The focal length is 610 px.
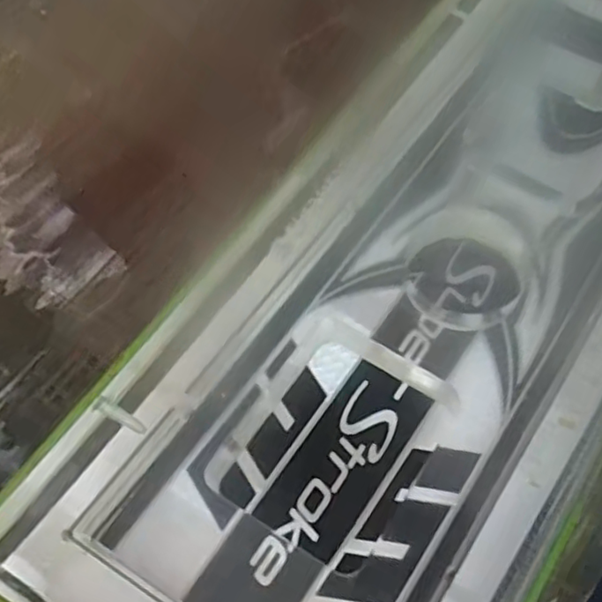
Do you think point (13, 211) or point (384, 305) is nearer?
point (384, 305)

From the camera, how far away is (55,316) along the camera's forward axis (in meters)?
0.22

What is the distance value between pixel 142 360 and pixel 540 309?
133 millimetres

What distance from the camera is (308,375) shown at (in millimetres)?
202

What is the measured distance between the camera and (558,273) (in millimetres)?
201

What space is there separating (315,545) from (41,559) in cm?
7.6

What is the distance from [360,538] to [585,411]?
0.260 ft

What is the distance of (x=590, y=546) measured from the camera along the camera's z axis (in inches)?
6.53

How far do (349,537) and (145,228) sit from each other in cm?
13.4

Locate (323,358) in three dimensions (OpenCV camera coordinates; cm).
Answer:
(0.9, 2.1, 20.4)

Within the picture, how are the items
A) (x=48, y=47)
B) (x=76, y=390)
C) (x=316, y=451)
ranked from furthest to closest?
(x=48, y=47), (x=76, y=390), (x=316, y=451)

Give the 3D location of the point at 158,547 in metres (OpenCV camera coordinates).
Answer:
(-0.040, 0.072, 0.175)

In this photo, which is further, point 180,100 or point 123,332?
point 180,100

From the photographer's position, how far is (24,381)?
0.700ft

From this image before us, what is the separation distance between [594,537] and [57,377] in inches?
7.07

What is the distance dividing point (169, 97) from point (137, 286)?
7.9 centimetres

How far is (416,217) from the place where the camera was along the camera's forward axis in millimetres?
217

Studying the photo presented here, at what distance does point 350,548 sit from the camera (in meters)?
0.17

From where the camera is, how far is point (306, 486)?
0.602 feet

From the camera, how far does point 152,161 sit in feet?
0.82

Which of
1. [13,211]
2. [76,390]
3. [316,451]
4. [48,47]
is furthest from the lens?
[48,47]

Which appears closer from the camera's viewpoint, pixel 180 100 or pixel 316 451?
pixel 316 451

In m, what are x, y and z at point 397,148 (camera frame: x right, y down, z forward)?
(0.036, -0.052, 0.220)
